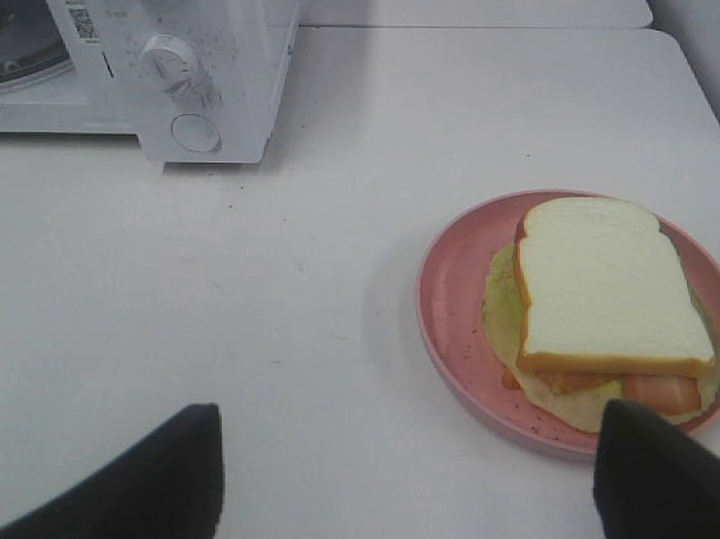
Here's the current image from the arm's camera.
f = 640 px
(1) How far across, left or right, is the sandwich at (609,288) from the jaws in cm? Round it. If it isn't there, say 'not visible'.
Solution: right by 13
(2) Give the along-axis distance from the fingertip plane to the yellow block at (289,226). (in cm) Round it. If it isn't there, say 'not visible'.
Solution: not visible
